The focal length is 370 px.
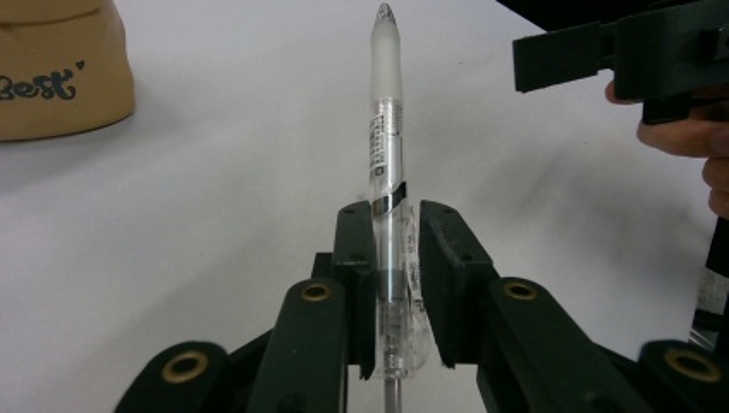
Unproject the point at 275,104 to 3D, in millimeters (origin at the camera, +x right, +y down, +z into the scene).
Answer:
(-53, -62, 228)

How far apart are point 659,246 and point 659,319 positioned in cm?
5.9

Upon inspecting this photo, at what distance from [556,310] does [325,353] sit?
4.0 cm

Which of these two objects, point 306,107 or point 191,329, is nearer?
point 191,329

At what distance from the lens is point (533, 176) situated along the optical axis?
24.9cm

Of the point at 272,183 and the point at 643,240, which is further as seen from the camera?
the point at 643,240

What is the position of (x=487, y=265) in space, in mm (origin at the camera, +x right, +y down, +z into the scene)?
(25, 12, 73)

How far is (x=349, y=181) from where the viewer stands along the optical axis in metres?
0.21

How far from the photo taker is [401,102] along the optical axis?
11.0cm

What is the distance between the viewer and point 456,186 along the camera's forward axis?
22.4 centimetres

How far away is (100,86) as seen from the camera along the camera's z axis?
0.544 feet

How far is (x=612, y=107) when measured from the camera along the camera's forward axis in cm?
33.6

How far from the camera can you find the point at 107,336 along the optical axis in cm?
13.3

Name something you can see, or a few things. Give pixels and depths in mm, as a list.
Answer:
- pen (385, 162): 94 mm

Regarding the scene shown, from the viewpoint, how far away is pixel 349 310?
73mm

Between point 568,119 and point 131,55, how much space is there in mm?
319

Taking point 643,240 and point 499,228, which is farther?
point 643,240

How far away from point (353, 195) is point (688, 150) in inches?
6.51
